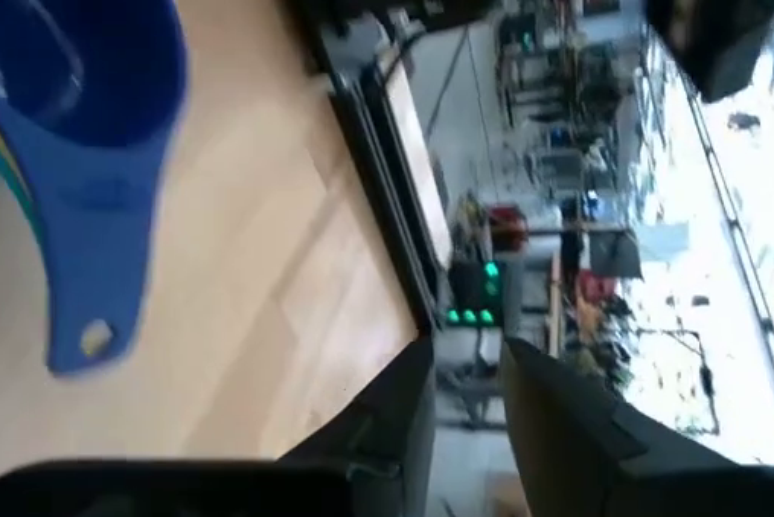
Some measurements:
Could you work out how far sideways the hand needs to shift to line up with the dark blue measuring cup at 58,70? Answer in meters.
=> left 0.140 m
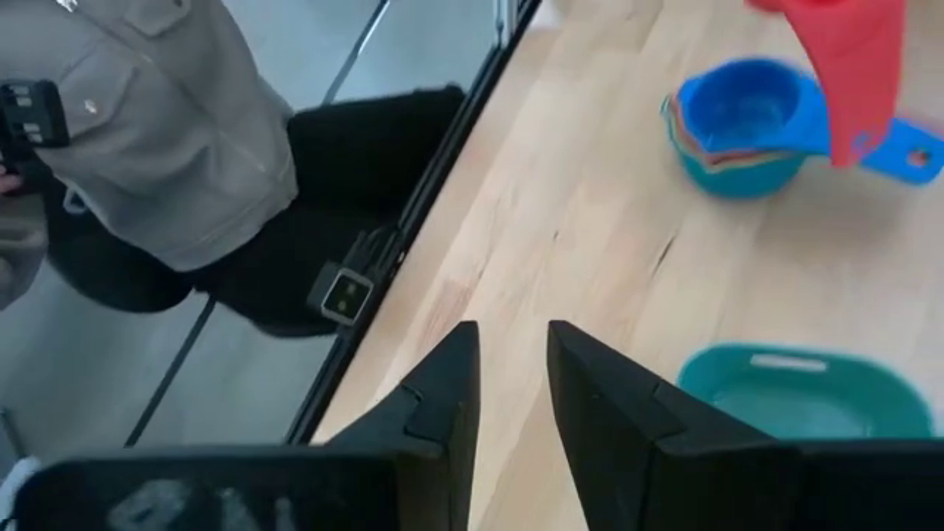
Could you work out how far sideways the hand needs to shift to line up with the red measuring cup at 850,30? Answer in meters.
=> right 0.132 m
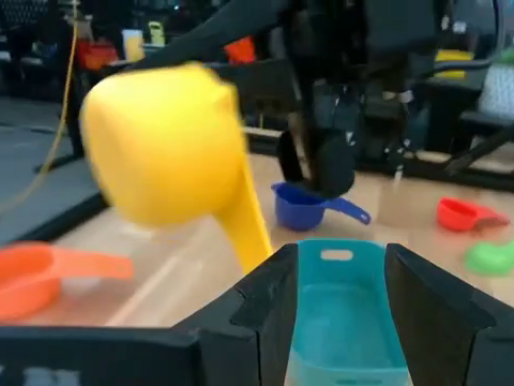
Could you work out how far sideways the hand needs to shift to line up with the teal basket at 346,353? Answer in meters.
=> right 0.024 m
